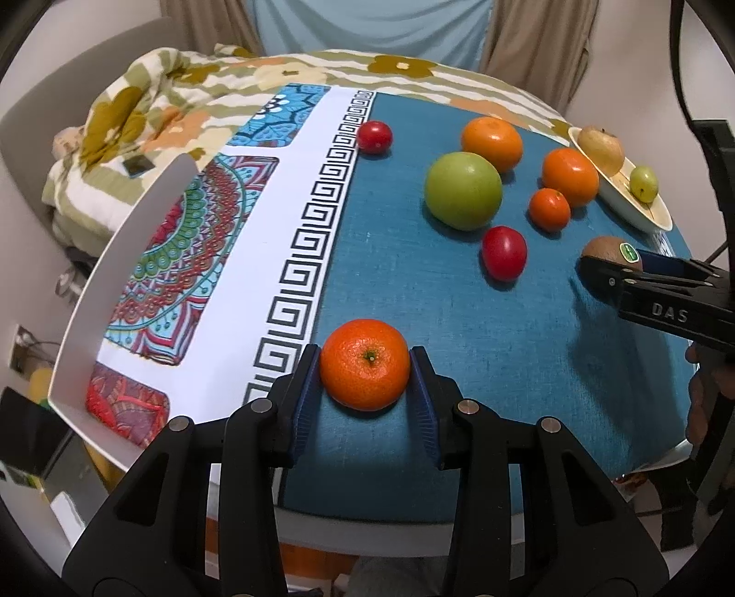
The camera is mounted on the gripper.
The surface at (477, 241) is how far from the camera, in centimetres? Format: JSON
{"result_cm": 18}

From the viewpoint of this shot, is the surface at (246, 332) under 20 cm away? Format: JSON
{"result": true}

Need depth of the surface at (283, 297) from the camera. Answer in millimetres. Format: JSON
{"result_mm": 151}

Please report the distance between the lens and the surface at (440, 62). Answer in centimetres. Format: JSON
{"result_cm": 118}

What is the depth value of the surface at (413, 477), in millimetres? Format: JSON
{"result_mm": 104}

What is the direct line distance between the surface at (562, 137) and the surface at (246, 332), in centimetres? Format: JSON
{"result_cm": 111}

